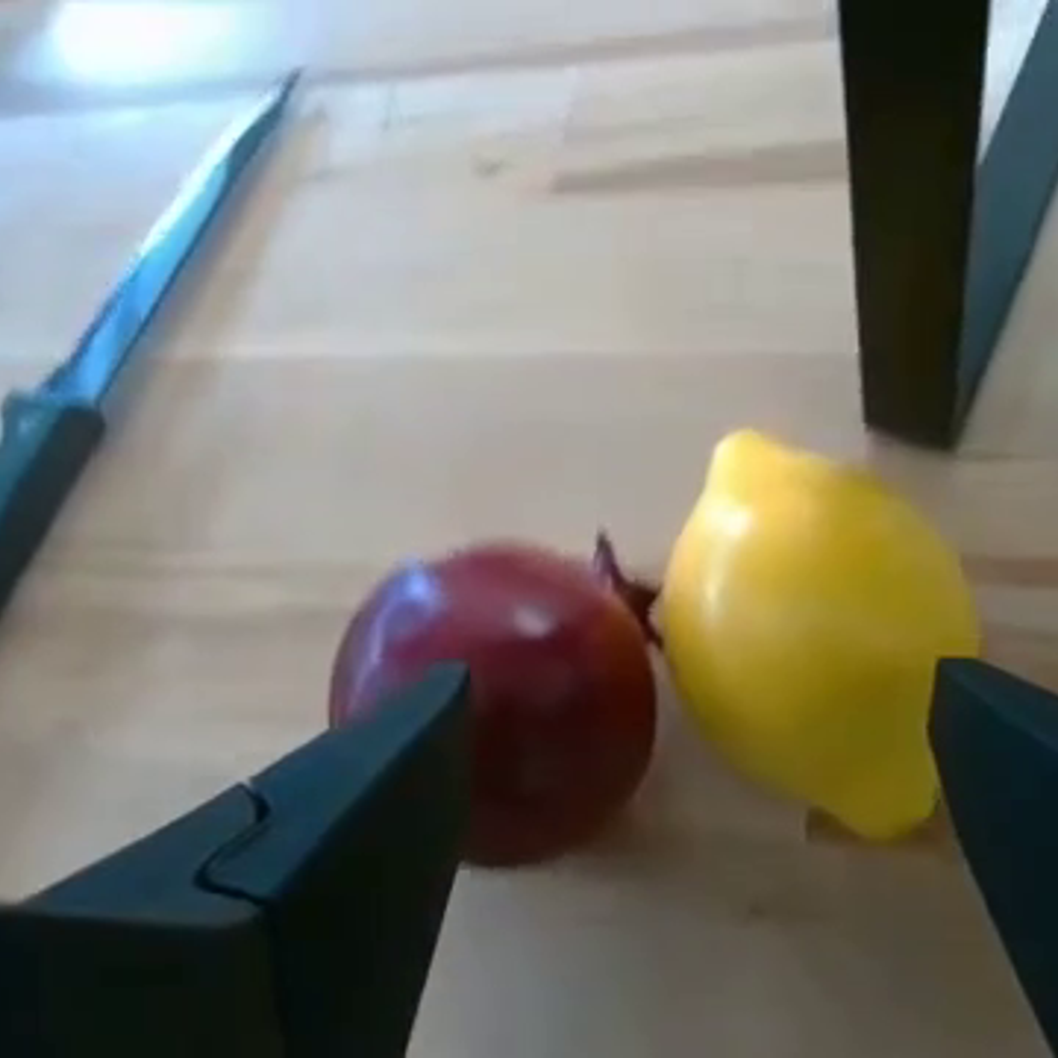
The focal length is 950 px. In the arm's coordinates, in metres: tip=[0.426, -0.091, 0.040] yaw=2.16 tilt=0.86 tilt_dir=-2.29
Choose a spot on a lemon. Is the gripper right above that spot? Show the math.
Lemon: pixel (815, 636)
Going straight down, the gripper lands at: (754, 735)
Offset right in the picture ≈ 0.010 m
Offset up in the picture ≈ 0.011 m
Picture right, in the arm's axes = (cos(yaw), sin(yaw)) = (cos(2.16), sin(2.16)) = (-0.556, 0.831)
Picture up, in the arm's axes = (-sin(yaw), cos(yaw)) = (-0.831, -0.556)
Move = offset right × picture right + offset up × picture up = 0.010 × (-0.556, 0.831) + 0.011 × (-0.831, -0.556) = (-0.015, 0.002) m
Goal = tip + move = (0.426, -0.091) + (-0.015, 0.002) = (0.411, -0.089) m
Length of the move = √((-0.015)² + 0.002²) = 0.015 m
Lined up (within 0.02 m)? 0.015 < 0.02, so yes
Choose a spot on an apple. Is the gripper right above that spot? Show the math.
Apple: pixel (501, 700)
Going straight down, the gripper lands at: (754, 735)
Offset right in the picture ≈ -0.030 m
Offset up in the picture ≈ 0.003 m
Picture right, in the arm's axes = (cos(yaw), sin(yaw)) = (cos(2.16), sin(2.16)) = (-0.556, 0.831)
Picture up, in the arm's axes = (-sin(yaw), cos(yaw)) = (-0.831, -0.556)
Move = offset right × picture right + offset up × picture up = -0.030 × (-0.556, 0.831) + 0.003 × (-0.831, -0.556) = (0.014, -0.027) m
Goal = tip + move = (0.426, -0.091) + (0.014, -0.027) = (0.440, -0.118) m
Length of the move = √(0.014² + (-0.027)²) = 0.030 m
Lined up (within 0.02 m)? 0.030 ≥ 0.02, so no
